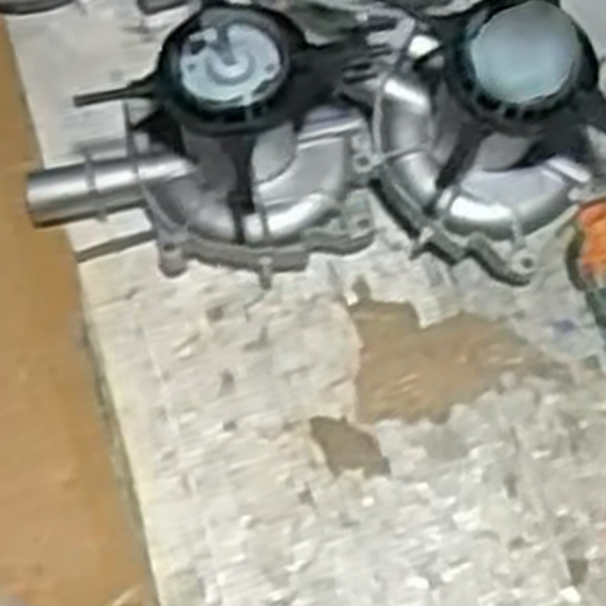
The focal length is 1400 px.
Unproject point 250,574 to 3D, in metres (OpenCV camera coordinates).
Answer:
(-0.022, 0.115, 0.604)

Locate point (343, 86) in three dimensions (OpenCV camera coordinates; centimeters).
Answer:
(1.9, -10.1, 65.4)

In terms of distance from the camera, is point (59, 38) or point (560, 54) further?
point (59, 38)

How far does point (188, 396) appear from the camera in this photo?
25.18 inches

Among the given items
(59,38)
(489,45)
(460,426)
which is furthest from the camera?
(59,38)

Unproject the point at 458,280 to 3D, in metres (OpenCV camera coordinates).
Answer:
(0.073, -0.010, 0.652)

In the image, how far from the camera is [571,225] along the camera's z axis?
0.654 m

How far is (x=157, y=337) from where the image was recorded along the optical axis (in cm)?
65.3

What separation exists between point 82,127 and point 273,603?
253 mm

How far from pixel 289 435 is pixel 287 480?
20 mm

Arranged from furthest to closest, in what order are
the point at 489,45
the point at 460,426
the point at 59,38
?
the point at 59,38, the point at 460,426, the point at 489,45

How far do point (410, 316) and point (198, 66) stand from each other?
151 millimetres

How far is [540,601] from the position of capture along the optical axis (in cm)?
58.6

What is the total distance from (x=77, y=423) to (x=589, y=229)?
9.90 inches

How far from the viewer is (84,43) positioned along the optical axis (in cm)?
72.9

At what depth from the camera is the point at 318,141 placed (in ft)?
2.139

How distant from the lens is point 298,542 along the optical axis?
60.7 cm

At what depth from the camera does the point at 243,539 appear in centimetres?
61.0

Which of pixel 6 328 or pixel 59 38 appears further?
pixel 59 38

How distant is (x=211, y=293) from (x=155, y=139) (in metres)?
0.078

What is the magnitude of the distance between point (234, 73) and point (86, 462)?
7.18 inches

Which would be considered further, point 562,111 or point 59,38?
point 59,38

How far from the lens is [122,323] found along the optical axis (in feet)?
2.154
